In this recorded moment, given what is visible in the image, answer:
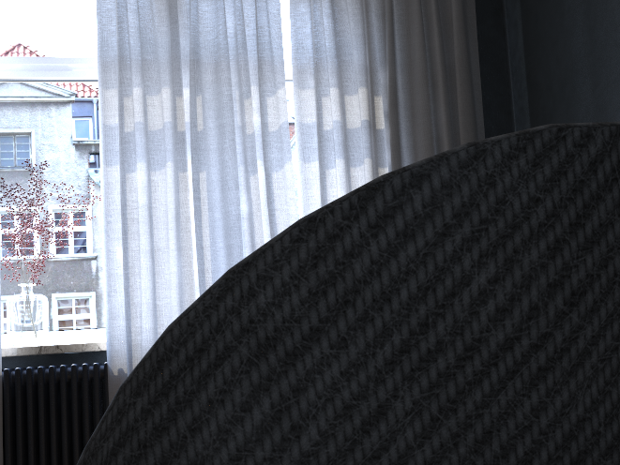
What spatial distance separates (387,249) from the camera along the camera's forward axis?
35 cm

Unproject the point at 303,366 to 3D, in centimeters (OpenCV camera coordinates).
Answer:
(0, 6, 35)

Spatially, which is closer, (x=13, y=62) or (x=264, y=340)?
(x=264, y=340)

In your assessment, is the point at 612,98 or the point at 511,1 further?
the point at 511,1

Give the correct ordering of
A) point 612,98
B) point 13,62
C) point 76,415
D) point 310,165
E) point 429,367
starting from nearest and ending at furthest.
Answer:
point 429,367, point 612,98, point 76,415, point 310,165, point 13,62

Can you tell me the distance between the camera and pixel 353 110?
3983 millimetres

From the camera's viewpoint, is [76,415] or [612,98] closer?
[612,98]

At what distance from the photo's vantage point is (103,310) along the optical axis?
4.11 m

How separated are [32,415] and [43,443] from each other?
130mm

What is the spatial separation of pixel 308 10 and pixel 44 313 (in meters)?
1.89

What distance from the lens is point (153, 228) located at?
3.77 metres

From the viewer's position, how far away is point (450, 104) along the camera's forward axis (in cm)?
412

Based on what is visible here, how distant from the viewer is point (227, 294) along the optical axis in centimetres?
37

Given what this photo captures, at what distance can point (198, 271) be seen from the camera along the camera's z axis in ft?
12.3

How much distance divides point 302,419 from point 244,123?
141 inches

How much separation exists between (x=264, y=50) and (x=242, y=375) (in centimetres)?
373

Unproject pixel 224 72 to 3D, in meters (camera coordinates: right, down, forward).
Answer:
(-0.39, -0.74, 3.92)

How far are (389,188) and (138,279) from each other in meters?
3.47

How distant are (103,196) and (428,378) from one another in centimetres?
360

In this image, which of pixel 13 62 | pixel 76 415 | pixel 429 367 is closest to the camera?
pixel 429 367

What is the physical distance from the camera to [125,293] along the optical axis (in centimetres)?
371

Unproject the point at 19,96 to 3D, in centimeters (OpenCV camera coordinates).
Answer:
(-142, -66, 421)

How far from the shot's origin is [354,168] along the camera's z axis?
3.94m
